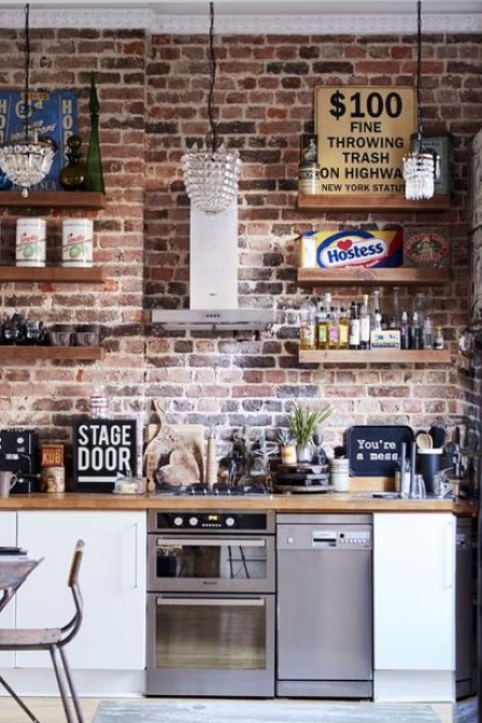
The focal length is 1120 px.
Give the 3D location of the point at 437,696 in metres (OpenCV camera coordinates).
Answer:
(0.95, 1.63, 5.50)

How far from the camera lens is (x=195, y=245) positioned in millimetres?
6100

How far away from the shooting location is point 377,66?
631 cm

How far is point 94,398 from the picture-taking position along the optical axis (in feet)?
20.1

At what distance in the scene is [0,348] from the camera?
600cm

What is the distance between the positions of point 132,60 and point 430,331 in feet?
7.27

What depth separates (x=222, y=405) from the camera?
6.29 meters

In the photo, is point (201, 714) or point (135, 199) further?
point (135, 199)

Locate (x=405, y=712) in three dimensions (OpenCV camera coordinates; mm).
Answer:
(766, 1644, 5271)

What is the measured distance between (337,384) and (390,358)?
360 millimetres

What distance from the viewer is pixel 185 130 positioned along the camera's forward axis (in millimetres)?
6298

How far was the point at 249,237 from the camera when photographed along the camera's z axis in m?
6.31

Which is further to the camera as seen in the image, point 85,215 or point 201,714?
point 85,215

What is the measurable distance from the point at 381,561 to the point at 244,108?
2.61 m

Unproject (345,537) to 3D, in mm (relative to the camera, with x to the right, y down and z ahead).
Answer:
(510, 858, 5487)

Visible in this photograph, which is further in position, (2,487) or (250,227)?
(250,227)

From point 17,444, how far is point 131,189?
1.53 meters

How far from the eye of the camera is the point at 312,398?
248 inches

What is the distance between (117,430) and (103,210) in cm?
122

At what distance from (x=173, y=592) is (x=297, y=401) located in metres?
1.38

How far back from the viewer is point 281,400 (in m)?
6.30
